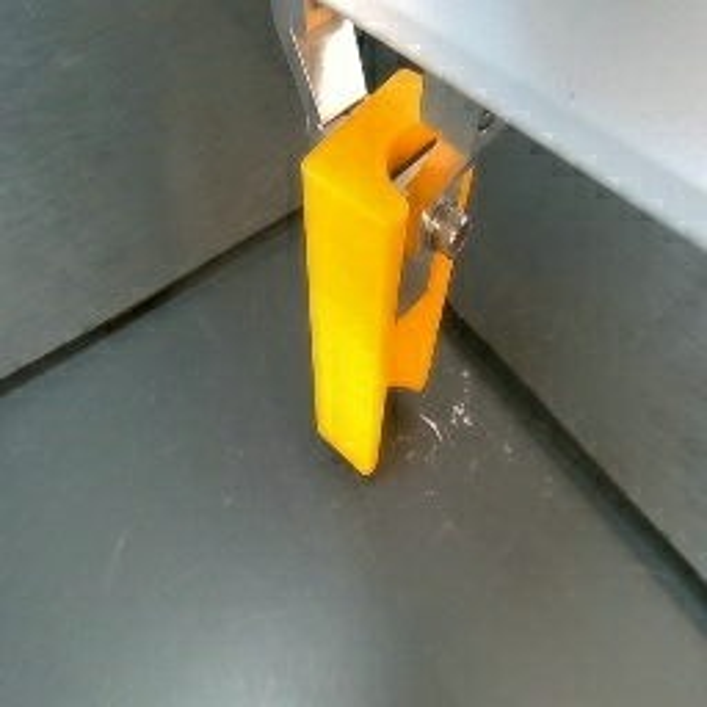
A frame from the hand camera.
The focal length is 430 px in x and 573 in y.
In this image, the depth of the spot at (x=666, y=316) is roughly 16.9 cm.
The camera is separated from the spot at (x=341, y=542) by 17.7 cm.
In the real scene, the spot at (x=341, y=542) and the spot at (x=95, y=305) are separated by 15.5 cm, point to point.
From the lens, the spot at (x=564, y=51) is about 6.2 cm away.
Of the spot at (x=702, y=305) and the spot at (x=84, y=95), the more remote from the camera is the spot at (x=84, y=95).
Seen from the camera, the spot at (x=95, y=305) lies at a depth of 22.1 cm.
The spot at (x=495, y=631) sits 16.0 cm from the camera.
